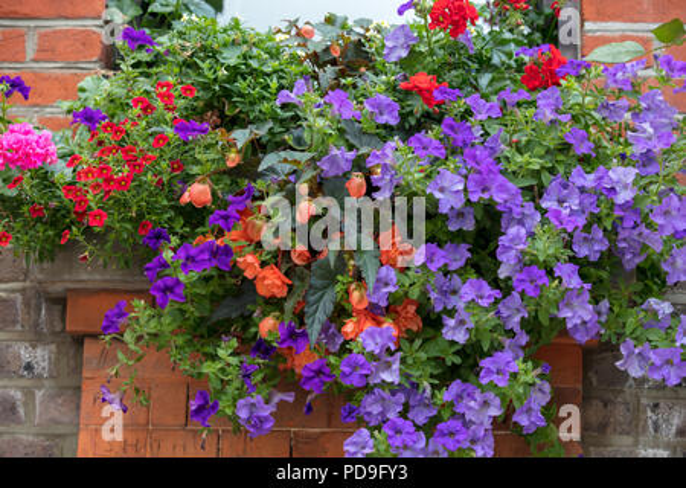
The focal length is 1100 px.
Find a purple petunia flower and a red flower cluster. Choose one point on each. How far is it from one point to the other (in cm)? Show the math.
Purple petunia flower: pixel (336, 162), depth ≈ 160.7 cm
Red flower cluster: pixel (424, 87), depth ≈ 169.6 cm
Offset in the image plane ≈ 18.3 cm
Depth offset = 169.6 - 160.7 = 8.9 cm
Straight-line distance = sqrt(offset in the image plane^2 + depth offset^2) = sqrt(18.3^2 + 8.9^2) = 20.3 cm
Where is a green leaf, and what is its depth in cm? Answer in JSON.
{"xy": [322, 293], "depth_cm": 160.3}
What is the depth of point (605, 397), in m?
1.87
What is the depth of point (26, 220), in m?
1.78
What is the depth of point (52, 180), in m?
1.78
